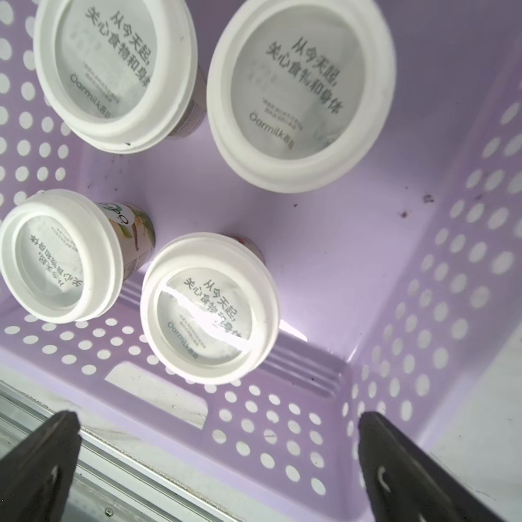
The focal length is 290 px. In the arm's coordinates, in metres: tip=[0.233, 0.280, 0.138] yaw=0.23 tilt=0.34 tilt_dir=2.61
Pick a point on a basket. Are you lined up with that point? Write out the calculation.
Basket: pixel (467, 225)
Where the gripper would land: (244, 351)
Gap right in the image ≈ 0.100 m
Gap up in the image ≈ 0.056 m
Image right, in the arm's axes = (cos(yaw), sin(yaw)) = (cos(0.23), sin(0.23)) = (0.974, 0.228)
Image up, in the arm's axes = (-sin(yaw), cos(yaw)) = (-0.228, 0.974)
Move = gap right × image right + gap up × image up = 0.100 × (0.974, 0.228) + 0.056 × (-0.228, 0.974) = (0.085, 0.077) m
New position = tip + move = (0.233, 0.280) + (0.085, 0.077) = (0.318, 0.357) m
Distance to move = √(0.085² + 0.077²) = 0.115 m
Lined up (within 0.02 m)? 0.115 ≥ 0.02, so no
